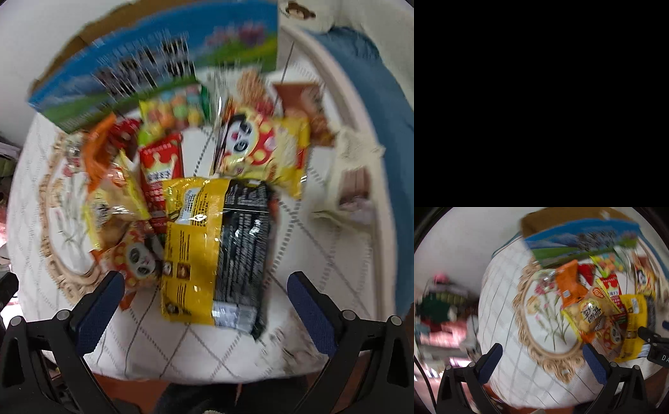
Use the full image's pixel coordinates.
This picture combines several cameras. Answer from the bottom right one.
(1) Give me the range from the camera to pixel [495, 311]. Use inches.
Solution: approx. 11.6 in
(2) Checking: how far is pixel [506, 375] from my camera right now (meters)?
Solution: approx. 0.250 m
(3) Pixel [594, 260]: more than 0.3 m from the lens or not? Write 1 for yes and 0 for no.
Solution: 0
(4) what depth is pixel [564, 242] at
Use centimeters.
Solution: approx. 14.7 cm
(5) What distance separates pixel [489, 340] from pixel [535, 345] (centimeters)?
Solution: approx. 16.8 cm
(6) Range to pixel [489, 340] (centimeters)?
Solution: approx. 28.5 cm
